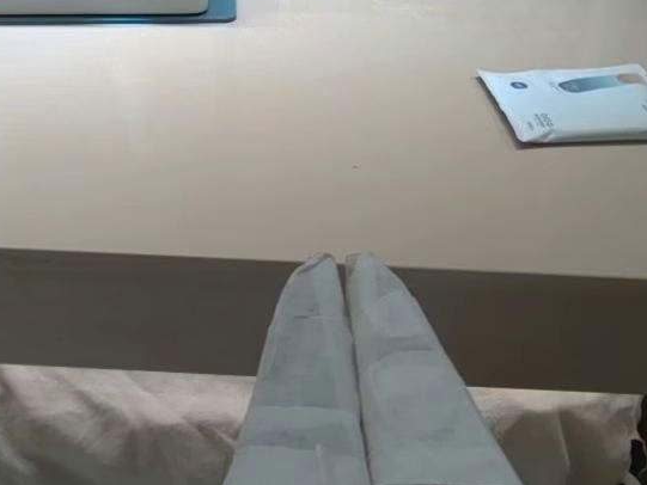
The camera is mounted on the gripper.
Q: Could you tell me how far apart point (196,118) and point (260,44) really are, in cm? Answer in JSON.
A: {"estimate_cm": 12.1}
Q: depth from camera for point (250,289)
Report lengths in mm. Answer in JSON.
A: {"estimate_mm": 427}
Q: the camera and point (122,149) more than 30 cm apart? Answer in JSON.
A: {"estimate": true}
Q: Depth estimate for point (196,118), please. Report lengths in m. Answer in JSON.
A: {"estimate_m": 0.527}
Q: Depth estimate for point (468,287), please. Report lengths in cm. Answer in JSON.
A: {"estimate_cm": 42.7}
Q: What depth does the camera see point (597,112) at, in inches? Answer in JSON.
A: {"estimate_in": 21.7}
